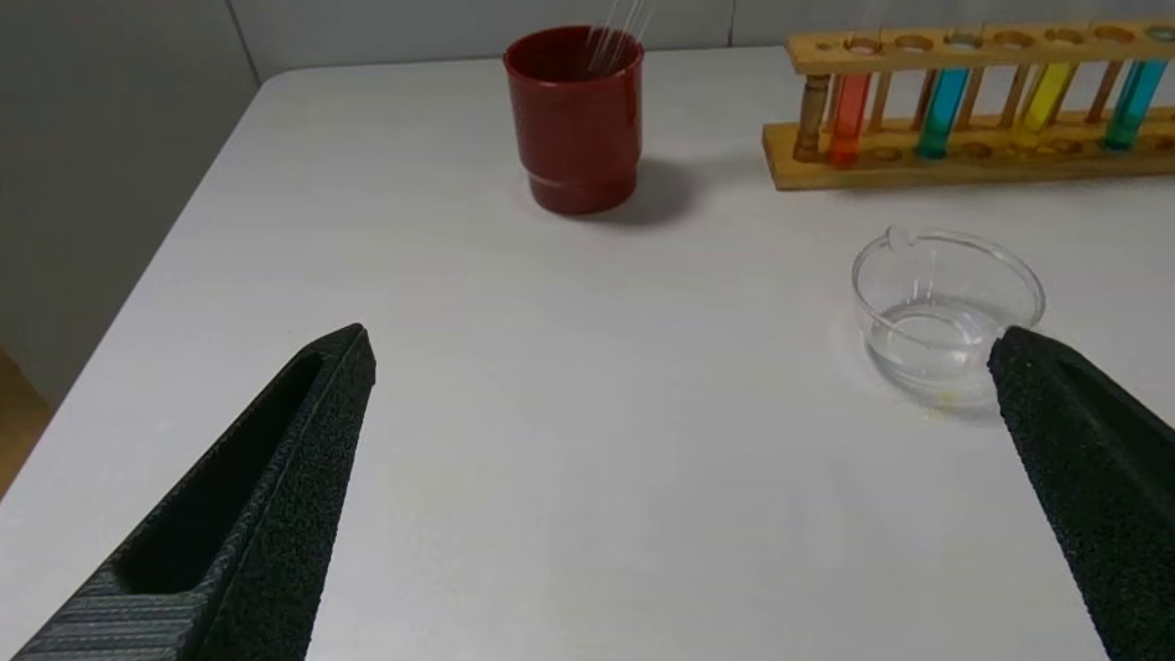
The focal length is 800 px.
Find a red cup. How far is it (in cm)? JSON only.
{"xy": [578, 105], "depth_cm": 44.4}
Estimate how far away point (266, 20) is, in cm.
65.5
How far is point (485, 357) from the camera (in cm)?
41.6
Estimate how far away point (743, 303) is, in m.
0.44
